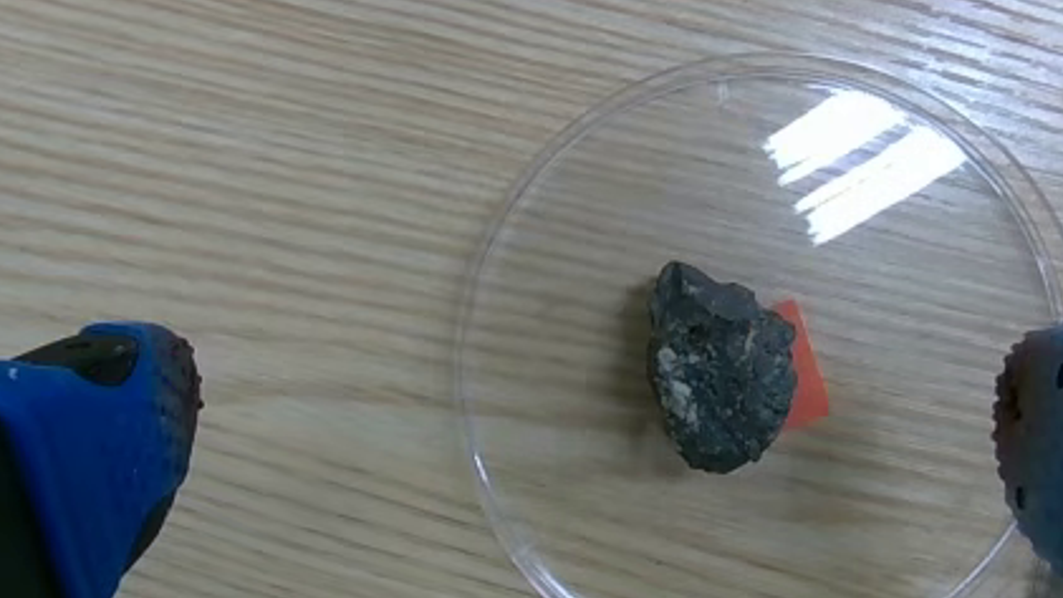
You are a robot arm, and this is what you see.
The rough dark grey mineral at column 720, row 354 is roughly 2cm across.
